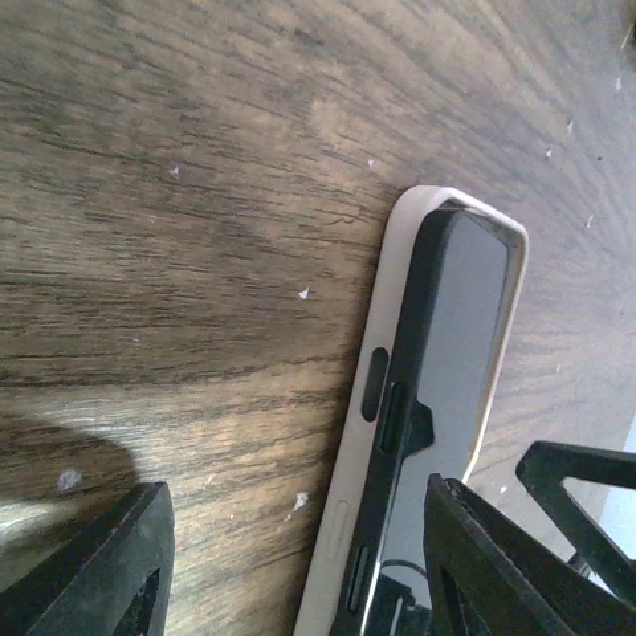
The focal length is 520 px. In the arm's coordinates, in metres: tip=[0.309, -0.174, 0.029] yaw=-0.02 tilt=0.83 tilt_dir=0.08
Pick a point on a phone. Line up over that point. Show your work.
Phone: at (453, 255)
Where the gripper would land: (218, 461)
Error right in the picture: about 0.055 m
Error up in the picture: about 0.037 m
Picture right, in the arm's axes = (cos(yaw), sin(yaw)) = (cos(-0.02), sin(-0.02)) = (1.000, -0.020)
Picture up, in the arm's axes = (-sin(yaw), cos(yaw)) = (0.020, 1.000)
Move = error right * picture right + error up * picture up = 0.055 * (1.000, -0.020) + 0.037 * (0.020, 1.000) = (0.056, 0.036) m
Goal = tip + move = (0.309, -0.174) + (0.056, 0.036) = (0.365, -0.138) m
Distance to move = sqrt(0.056^2 + 0.036^2) = 0.067 m
Lined up to begin with (within 0.02 m)? 0.067 >= 0.02, so no
